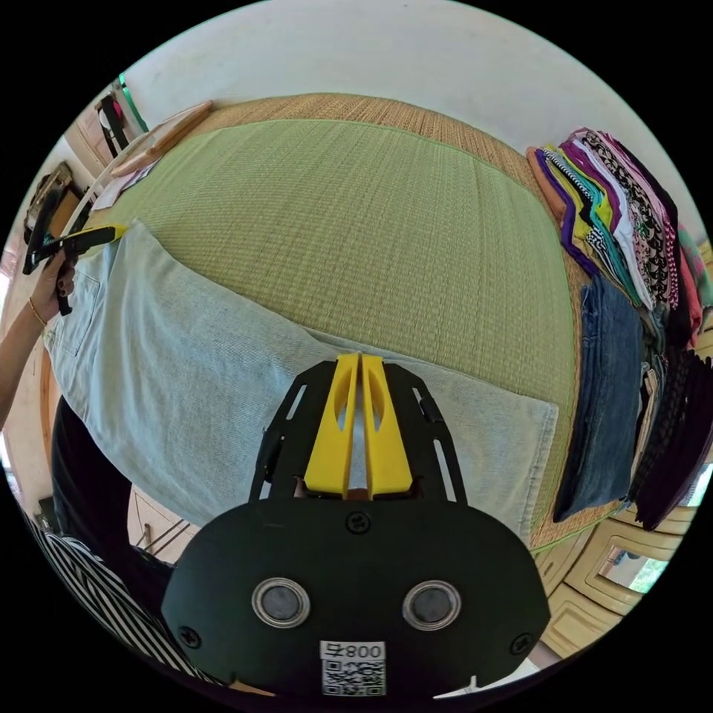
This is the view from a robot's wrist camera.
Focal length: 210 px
range to the spot at (x=376, y=241) (cm)	24.2
distance camera to the spot at (x=186, y=282) (cm)	20.4
which nearer the spot at (x=487, y=418) vs the spot at (x=507, y=279)	spot at (x=487, y=418)
the spot at (x=253, y=439) or the spot at (x=405, y=222) in front	spot at (x=253, y=439)
the spot at (x=487, y=418) to the spot at (x=253, y=439) dist (cm)	26.8
measured depth of the spot at (x=337, y=216) (cm)	24.2
3D distance between the spot at (x=507, y=279) and the spot at (x=405, y=222) (cm)	17.7
